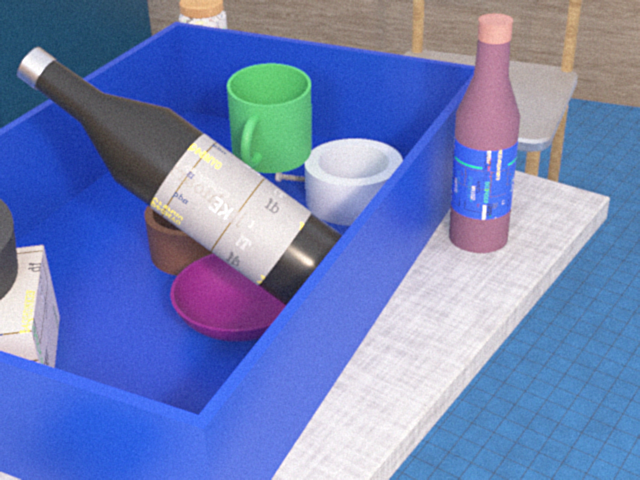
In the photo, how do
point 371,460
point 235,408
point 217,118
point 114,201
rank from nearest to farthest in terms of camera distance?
point 235,408, point 371,460, point 114,201, point 217,118

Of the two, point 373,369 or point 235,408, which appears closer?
point 235,408

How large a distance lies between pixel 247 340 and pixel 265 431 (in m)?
0.15

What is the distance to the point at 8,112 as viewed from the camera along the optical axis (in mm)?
3022

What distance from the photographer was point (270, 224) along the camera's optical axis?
0.74 metres

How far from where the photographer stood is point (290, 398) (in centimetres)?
68.8

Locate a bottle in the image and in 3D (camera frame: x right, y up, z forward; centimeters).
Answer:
(192, 181), at (-10.1, 4.6, 73.9)

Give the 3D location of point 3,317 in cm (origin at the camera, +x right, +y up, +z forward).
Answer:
(-24.7, -6.0, 72.5)

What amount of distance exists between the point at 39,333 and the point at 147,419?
7.84 inches

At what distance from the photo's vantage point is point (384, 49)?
338.3cm

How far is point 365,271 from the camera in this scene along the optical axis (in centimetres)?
78.5

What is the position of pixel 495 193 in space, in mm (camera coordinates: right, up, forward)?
(168, 45, 892)

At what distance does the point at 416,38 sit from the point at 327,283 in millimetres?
1754

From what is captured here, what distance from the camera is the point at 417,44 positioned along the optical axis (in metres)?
2.37

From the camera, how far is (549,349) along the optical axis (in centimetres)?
210.0

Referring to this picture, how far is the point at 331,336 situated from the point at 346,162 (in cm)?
33.5

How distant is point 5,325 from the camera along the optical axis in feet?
2.35

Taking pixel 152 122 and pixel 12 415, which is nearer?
pixel 12 415
